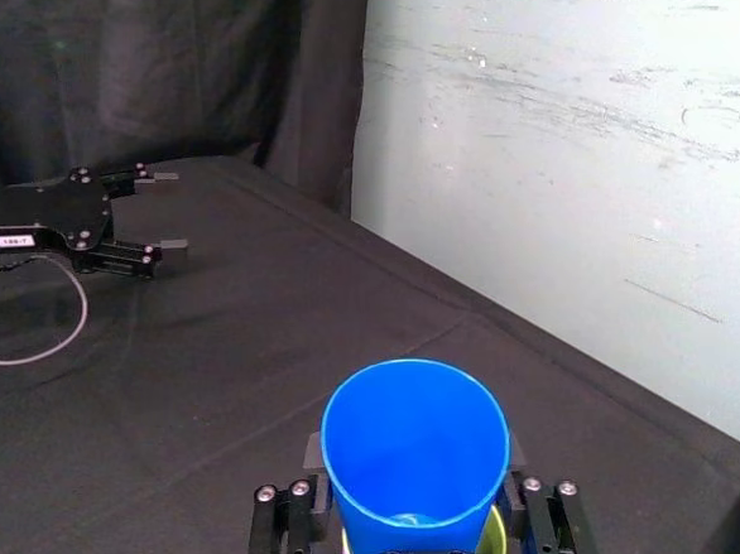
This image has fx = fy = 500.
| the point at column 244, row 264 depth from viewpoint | 547 millimeters |
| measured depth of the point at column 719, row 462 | 339 millimeters |
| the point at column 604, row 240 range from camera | 667 millimeters |
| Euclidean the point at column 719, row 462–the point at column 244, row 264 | 459 millimeters |
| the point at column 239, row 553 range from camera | 271 millimeters |
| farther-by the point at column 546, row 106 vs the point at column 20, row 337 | 262 millimeters |
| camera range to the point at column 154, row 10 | 703 millimeters |
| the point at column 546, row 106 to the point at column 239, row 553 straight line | 647 millimeters |
